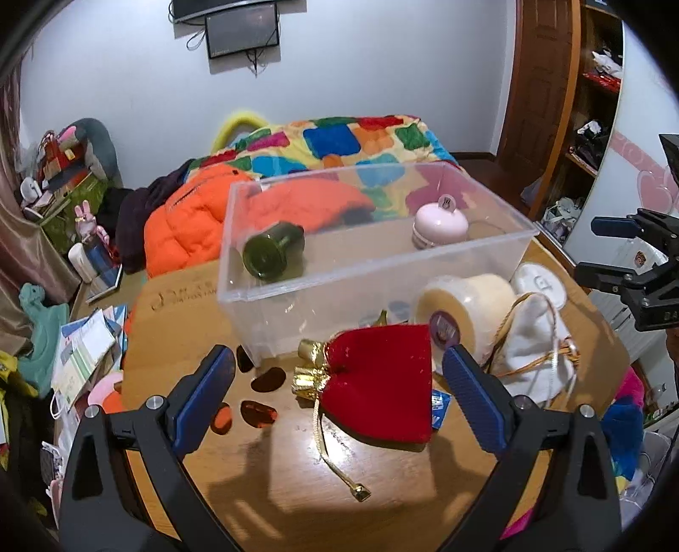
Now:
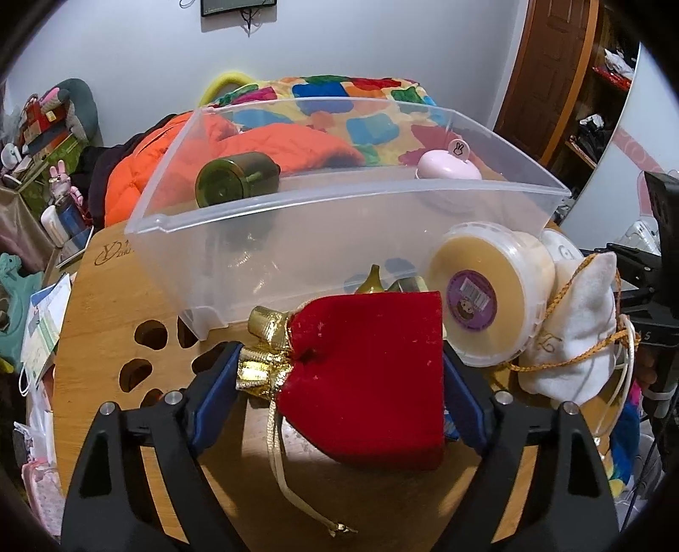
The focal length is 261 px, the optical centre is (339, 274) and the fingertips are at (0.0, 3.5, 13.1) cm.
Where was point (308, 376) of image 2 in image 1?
[340, 382]
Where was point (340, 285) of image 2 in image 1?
[357, 322]
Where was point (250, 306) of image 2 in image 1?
[294, 340]
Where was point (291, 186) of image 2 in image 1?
[315, 251]
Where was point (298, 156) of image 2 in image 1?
[316, 215]
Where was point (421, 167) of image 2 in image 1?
[417, 220]
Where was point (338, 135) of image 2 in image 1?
[349, 181]
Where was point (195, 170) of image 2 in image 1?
[241, 241]
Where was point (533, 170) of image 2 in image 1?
[511, 215]
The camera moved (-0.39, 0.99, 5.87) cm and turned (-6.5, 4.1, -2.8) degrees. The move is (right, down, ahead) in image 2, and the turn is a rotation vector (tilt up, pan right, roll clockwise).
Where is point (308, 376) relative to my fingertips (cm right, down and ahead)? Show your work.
In image 1: (340, 382)
Lens distortion: too large to triangulate
Depth: about 9.3 cm
Right of the camera: about -1.2 cm
Down from the camera: about 3.9 cm
Offset = (right, down, depth) - fingertips = (-1.2, 3.9, 9.3) - (0.0, 3.5, 13.1) = (-1.2, 0.4, -3.8) cm
Between the fingers? maybe
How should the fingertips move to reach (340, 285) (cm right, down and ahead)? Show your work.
In image 1: (357, 322)
Lens distortion: small
With the camera's turn undone = (357, 322) rotated by (6.5, -4.1, 2.8) degrees = (337, 292)
Parallax in y = 292 - 285 = 7 px, too small to triangulate
Depth: about 13.3 cm
Right of the camera = (x - centre x) * depth / focal length = (340 - 339) * 13.3 / 261 = 0.1 cm
Down from the camera = (y - centre y) * depth / focal length = (285 - 274) * 13.3 / 261 = 0.6 cm
Offset = (right, down, depth) - fingertips = (0.1, 0.6, 13.3) - (0.0, 3.5, 13.1) = (0.1, -2.9, 0.2) cm
Between the fingers? no
